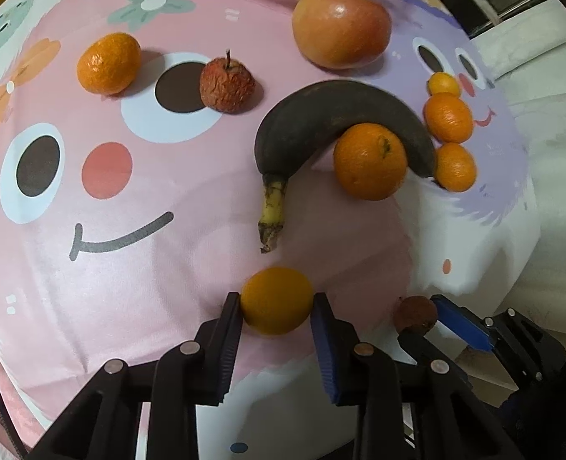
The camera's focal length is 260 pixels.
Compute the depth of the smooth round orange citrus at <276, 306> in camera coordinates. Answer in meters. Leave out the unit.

0.104

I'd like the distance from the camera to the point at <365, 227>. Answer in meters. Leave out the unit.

0.156

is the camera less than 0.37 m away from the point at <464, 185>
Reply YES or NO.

YES

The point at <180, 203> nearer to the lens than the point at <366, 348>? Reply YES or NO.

NO

